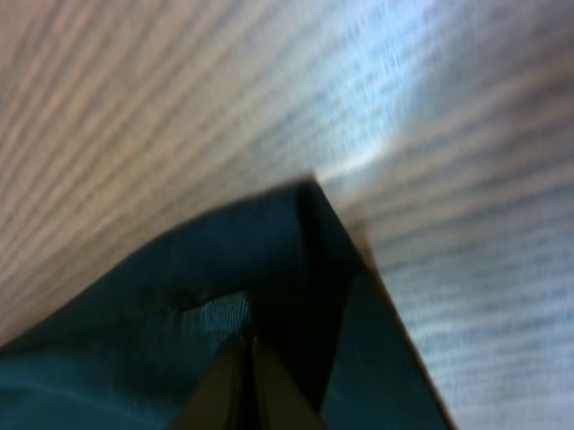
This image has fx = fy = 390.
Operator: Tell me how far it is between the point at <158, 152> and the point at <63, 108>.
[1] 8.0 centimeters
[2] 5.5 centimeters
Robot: [2] 5.5 centimeters
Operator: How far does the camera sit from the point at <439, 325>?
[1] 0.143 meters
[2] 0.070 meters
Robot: [1] 0.143 meters
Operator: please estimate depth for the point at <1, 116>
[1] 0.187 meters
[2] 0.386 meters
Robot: [1] 0.187 meters
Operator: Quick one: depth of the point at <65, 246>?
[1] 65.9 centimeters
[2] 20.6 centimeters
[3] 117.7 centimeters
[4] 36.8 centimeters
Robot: [2] 20.6 centimeters
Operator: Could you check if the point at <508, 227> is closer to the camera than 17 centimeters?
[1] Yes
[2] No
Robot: [1] Yes
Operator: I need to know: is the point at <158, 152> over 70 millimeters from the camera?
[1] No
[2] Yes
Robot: [2] Yes
